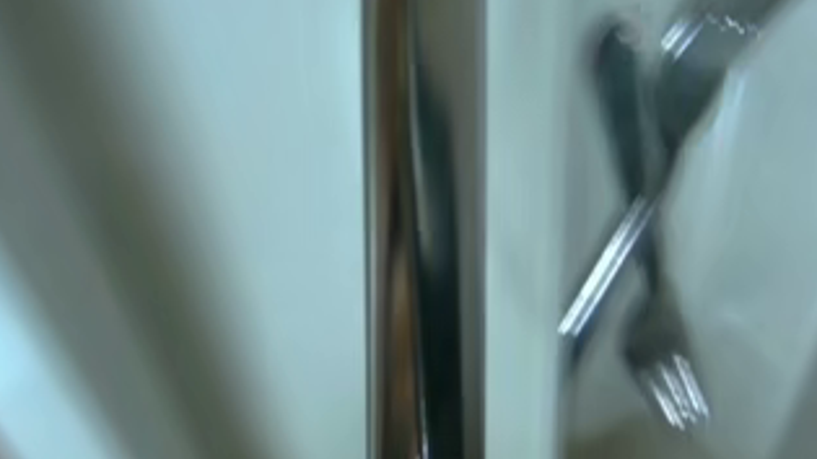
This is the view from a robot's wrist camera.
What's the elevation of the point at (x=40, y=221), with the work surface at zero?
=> 0.000 meters
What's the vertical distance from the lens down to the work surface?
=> 0.159 meters
